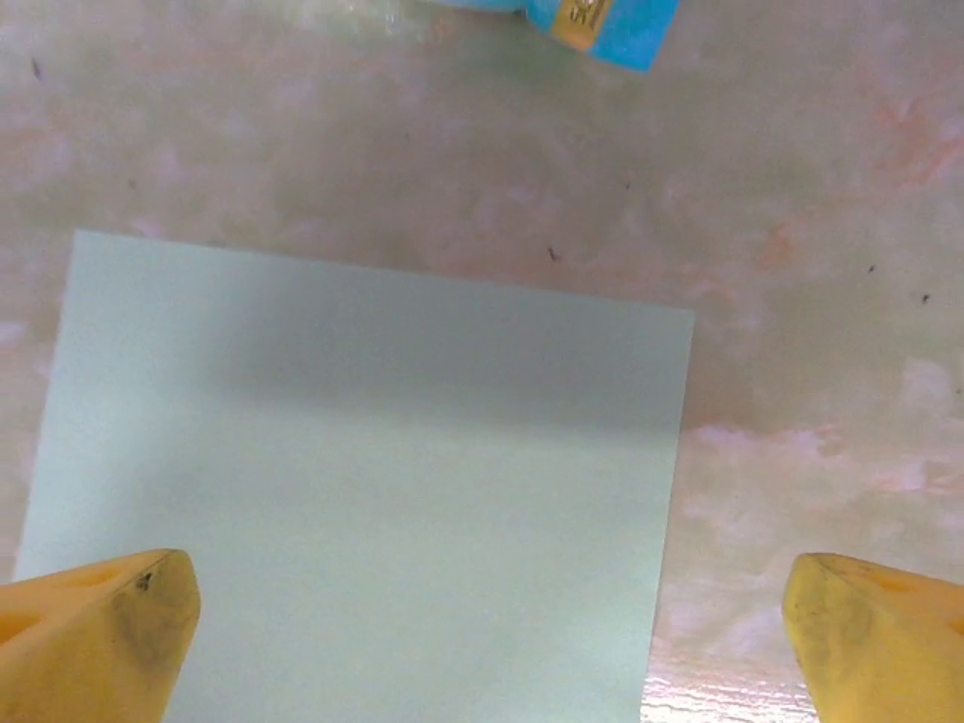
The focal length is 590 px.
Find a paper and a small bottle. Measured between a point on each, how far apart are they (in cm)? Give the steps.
Paper: at (410, 473), depth ≈ 17.8 cm
Small bottle: at (621, 30), depth ≈ 16.2 cm
Difference in the image plane ≈ 13.8 cm
Depth difference = 17.8 − 16.2 = 1.6 cm
Straight-line distance = √(difference in the image plane² + depth difference²) = √(13.8² + 1.6²) = 13.9 cm
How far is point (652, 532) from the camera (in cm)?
17.1
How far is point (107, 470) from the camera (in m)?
0.19
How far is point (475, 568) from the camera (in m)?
0.17
